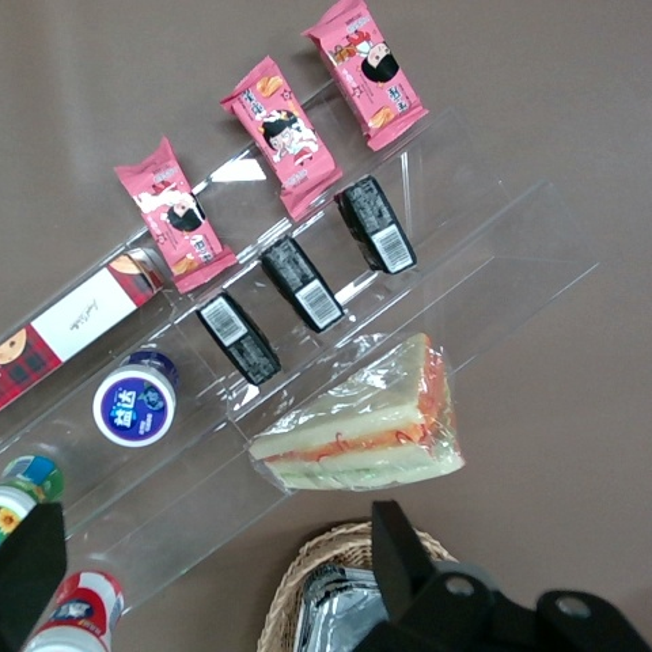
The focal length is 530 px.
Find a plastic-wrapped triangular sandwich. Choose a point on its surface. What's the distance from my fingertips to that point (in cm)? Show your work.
Where the fingertips would meet: at (222, 506), depth ≈ 15.5 cm
Plastic-wrapped triangular sandwich: at (378, 431), depth ≈ 30.1 cm
Forward = object depth − fingertip depth = 30.1 − 15.5 = 14.6 cm
Right of the fingertips ≈ 8.0 cm
Down from the fingertips ≈ 0.7 cm
Distance = √(forward² + right² + down²) = √(14.6² + 8.0² + 0.7²) = 16.7 cm
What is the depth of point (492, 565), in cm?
57.4
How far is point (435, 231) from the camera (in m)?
0.523
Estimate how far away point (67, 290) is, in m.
0.512
